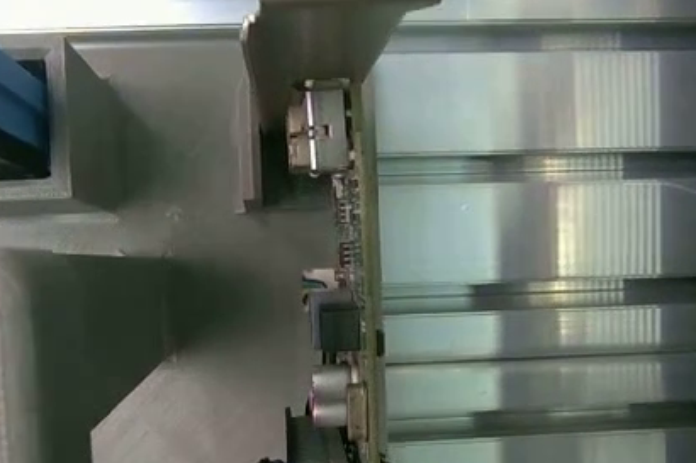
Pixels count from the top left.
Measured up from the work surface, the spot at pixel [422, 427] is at 0 centimetres.
